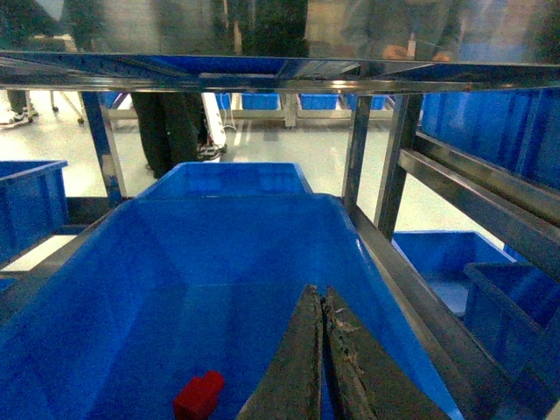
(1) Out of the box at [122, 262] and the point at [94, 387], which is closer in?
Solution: The point at [94, 387] is in front.
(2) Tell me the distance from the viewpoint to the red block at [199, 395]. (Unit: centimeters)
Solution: 37.5 centimeters from the camera.
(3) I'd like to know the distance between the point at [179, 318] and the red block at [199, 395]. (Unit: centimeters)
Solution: 17.3 centimeters or so.
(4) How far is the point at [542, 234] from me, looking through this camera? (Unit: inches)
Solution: The camera is 17.0 inches from the point at [542, 234].
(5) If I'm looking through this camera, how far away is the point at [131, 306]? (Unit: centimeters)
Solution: Approximately 51.1 centimeters.
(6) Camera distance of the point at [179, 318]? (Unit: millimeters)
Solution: Somewhere near 530 millimeters.
